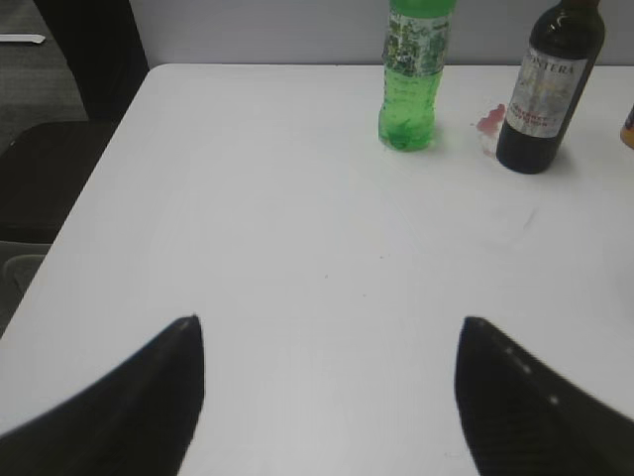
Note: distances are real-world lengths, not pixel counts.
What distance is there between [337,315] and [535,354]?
0.491 feet

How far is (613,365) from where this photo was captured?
13.91 inches

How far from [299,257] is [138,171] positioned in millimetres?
214

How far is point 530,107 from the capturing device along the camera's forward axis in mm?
444

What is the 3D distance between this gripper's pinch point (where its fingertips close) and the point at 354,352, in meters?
0.257

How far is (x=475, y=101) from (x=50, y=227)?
2.168 ft

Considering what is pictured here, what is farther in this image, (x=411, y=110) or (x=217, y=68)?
(x=217, y=68)

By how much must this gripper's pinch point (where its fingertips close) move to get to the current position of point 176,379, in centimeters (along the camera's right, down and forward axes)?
(-3.1, -0.1, -2.0)

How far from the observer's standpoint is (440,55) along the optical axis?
1.471 feet

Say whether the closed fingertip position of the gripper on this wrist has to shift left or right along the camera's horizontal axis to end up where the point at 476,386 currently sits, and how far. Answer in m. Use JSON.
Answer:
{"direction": "right", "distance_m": 0.032}

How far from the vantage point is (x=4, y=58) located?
2107mm

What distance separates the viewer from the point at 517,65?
2.120 feet

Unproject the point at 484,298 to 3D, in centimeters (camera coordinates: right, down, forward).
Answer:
(13.4, 6.1, 39.6)

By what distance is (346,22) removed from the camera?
623 mm

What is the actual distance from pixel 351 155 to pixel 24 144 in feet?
2.340

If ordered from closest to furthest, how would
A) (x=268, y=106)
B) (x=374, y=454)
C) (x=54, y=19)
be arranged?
(x=374, y=454) → (x=268, y=106) → (x=54, y=19)

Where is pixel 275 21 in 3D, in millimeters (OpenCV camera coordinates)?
(-56, -259, 626)

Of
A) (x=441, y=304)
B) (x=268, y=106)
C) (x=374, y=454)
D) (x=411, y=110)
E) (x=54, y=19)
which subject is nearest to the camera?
(x=374, y=454)

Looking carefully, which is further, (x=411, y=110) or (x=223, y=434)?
(x=411, y=110)

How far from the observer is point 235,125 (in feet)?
1.873

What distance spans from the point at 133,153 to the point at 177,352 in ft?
1.598

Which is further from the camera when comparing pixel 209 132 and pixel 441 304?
pixel 209 132

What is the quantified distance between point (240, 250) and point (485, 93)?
369mm

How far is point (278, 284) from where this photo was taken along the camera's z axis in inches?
16.27

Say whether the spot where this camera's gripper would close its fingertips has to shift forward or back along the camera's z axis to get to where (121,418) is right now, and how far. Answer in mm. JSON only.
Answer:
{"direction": "back", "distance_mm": 44}

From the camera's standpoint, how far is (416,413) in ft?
1.101

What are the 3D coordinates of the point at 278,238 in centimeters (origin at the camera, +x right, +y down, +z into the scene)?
(-3.8, 1.4, 44.8)
